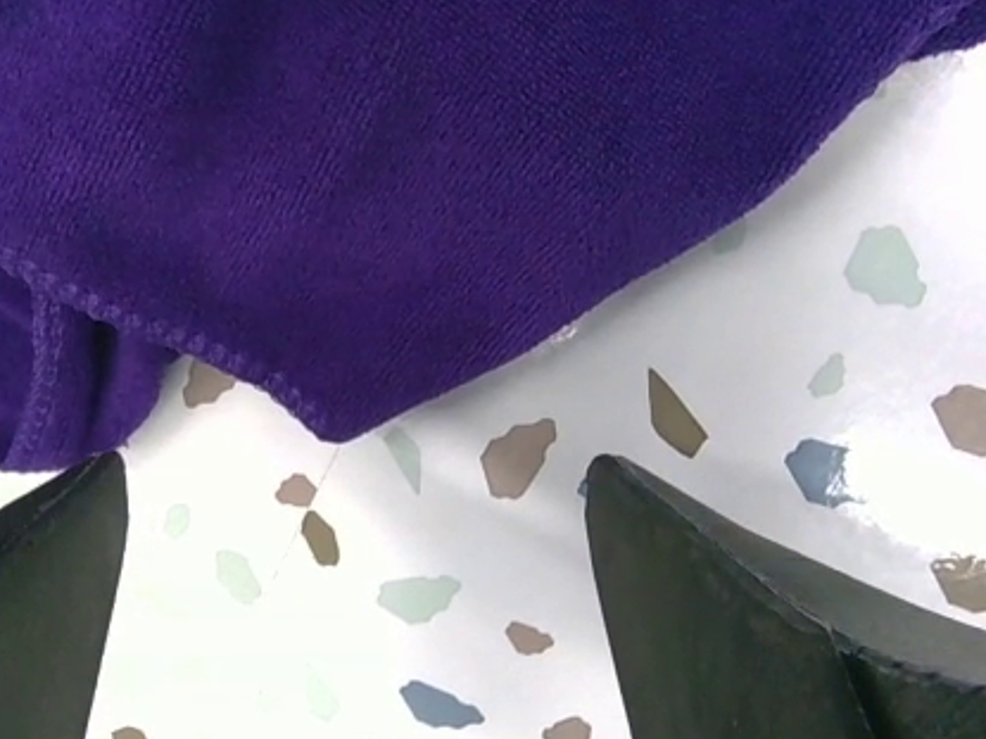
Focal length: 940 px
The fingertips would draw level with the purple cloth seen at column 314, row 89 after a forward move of 0.046 m.
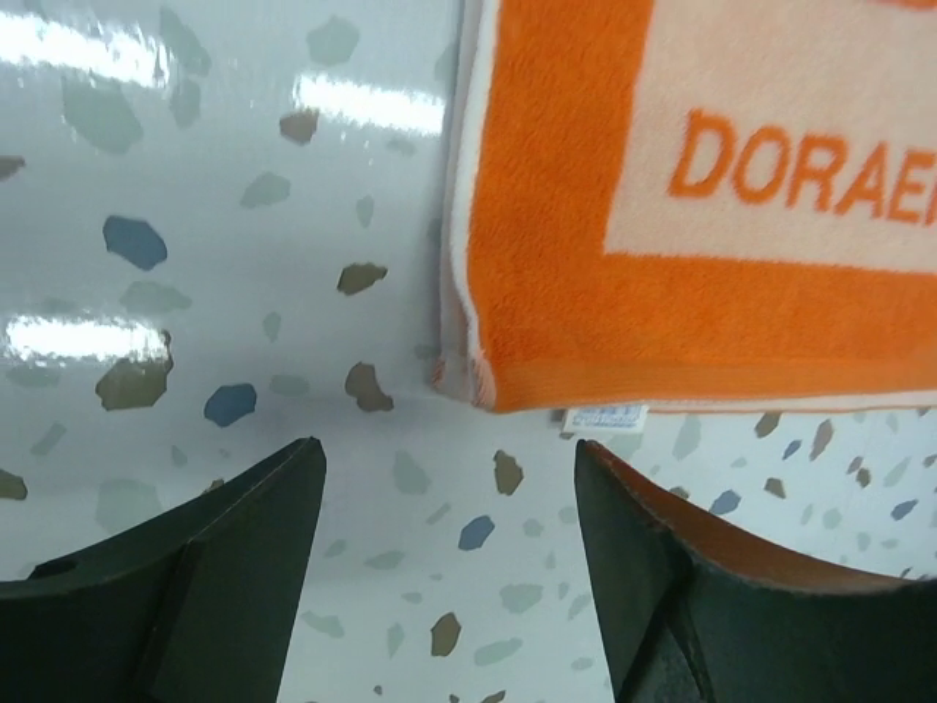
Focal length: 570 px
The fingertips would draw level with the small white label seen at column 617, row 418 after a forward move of 0.046 m.
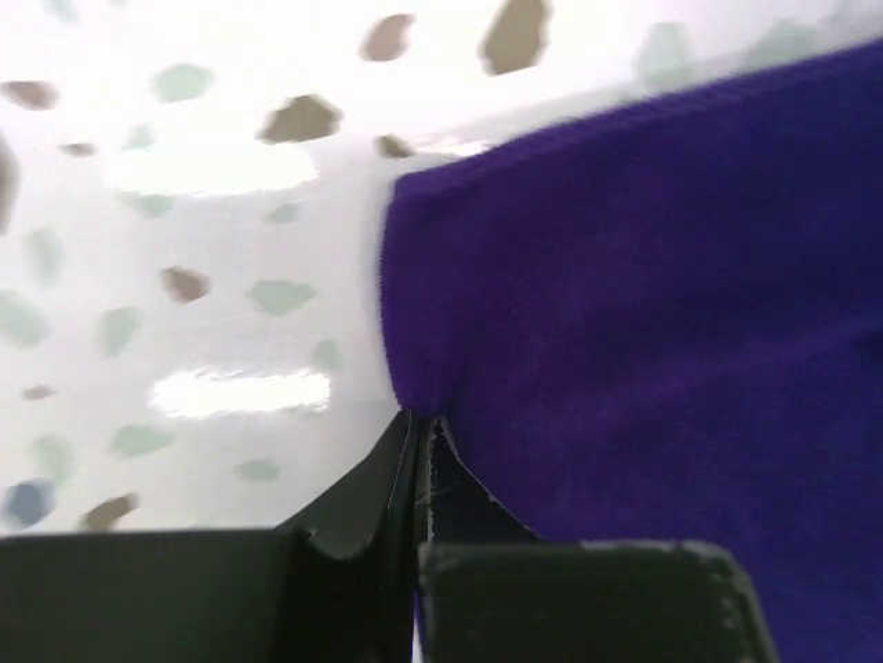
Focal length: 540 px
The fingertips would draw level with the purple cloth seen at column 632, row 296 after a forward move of 0.026 m.
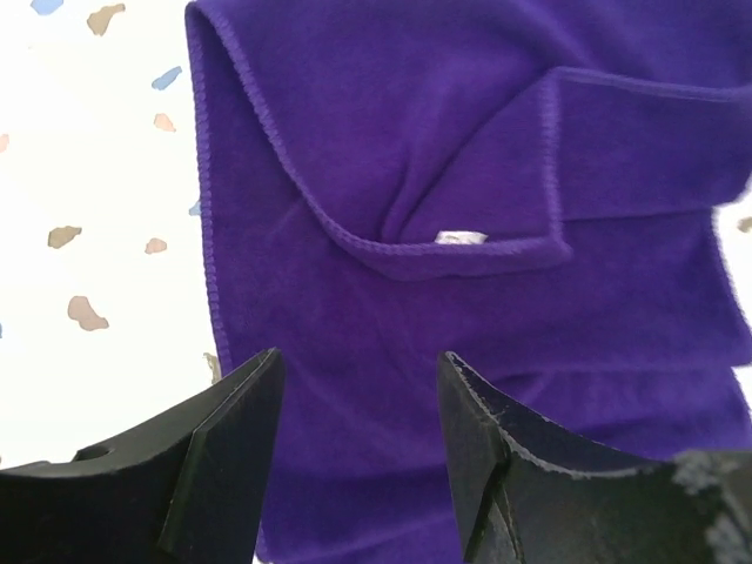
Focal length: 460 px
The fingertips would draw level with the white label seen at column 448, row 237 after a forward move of 0.084 m.
